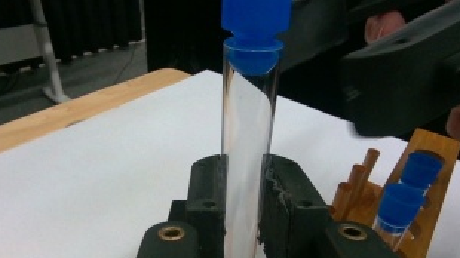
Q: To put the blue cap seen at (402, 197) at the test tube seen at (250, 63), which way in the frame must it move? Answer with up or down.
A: Up
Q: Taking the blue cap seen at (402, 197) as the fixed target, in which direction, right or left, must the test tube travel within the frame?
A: Right
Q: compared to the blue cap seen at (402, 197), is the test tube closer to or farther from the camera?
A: Closer
